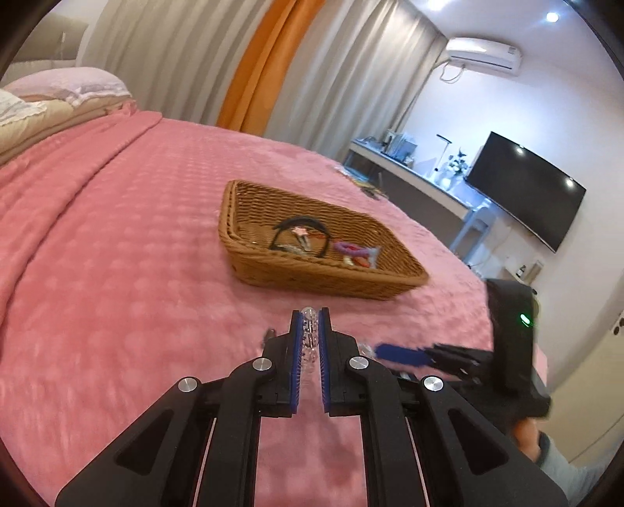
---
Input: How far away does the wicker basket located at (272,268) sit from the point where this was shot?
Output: 0.23 m
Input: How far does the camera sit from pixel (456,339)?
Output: 0.32 m
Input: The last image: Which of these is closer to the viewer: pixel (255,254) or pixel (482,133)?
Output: pixel (255,254)
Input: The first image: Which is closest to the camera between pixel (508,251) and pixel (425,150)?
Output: pixel (508,251)
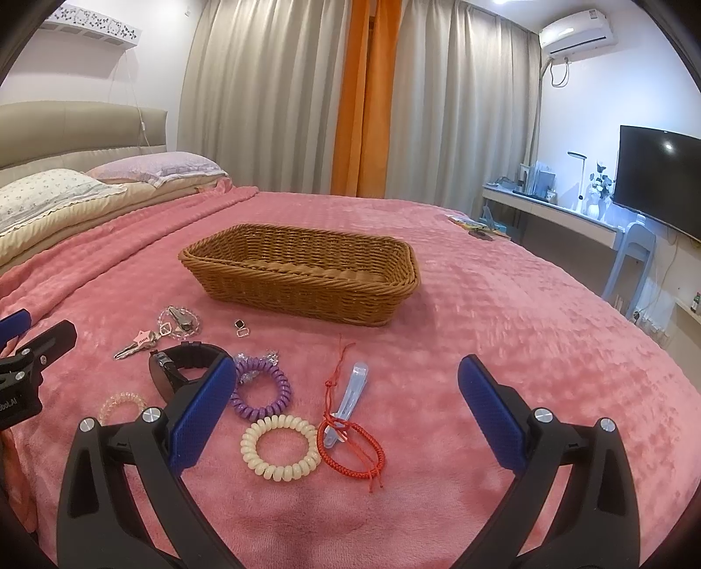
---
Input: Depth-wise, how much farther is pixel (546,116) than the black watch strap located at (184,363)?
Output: 1.36 m
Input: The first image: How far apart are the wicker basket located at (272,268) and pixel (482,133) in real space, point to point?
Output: 2.25 m
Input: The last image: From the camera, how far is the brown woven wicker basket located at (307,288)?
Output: 0.26 m
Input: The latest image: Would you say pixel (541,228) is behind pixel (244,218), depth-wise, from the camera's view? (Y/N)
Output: Y
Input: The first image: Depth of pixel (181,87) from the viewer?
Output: 1.24 m
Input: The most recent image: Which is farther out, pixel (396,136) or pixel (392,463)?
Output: pixel (396,136)
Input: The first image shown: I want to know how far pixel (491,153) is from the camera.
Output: 1.38 m
